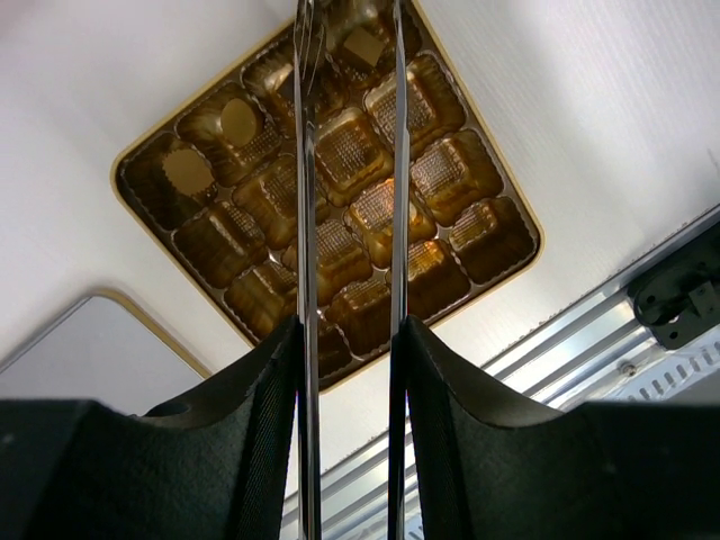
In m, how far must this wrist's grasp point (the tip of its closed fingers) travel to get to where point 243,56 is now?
0.144

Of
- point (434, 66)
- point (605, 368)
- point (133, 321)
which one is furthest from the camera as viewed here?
point (605, 368)

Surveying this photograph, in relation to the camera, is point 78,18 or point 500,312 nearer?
point 78,18

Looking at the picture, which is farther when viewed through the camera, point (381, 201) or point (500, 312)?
point (500, 312)

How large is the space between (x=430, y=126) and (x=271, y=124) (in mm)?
93

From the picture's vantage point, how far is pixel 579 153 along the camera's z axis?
0.950ft

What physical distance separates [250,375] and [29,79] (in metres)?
0.273

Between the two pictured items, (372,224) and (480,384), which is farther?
(372,224)

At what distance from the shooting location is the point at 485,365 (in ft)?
1.142

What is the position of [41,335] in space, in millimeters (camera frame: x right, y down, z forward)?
(-232, 46, 317)

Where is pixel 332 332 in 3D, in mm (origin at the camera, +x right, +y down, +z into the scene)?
(-19, 39, 288)

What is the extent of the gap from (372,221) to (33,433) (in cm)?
25.1

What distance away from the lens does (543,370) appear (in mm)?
352

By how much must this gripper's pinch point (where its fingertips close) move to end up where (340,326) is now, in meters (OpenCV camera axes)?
(-0.010, 0.017, 0.139)

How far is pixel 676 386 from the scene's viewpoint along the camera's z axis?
0.362 meters

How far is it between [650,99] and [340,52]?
20.1 cm

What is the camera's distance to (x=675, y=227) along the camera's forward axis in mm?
313

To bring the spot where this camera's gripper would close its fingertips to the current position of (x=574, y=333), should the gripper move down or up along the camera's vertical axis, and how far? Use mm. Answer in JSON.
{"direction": "down", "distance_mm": 29}

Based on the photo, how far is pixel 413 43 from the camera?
0.723 ft

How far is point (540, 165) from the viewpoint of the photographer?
291 mm

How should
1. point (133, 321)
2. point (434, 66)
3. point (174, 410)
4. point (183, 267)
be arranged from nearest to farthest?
point (174, 410)
point (434, 66)
point (183, 267)
point (133, 321)

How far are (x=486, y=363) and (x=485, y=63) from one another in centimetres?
21.6

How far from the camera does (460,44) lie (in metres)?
0.262

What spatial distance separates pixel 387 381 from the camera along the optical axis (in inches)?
13.68

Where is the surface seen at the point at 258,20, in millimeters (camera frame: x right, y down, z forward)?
(-59, -145, 252)

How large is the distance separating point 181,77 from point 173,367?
204 mm

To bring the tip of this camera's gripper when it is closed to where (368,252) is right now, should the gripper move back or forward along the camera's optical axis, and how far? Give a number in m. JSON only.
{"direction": "forward", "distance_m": 0.131}
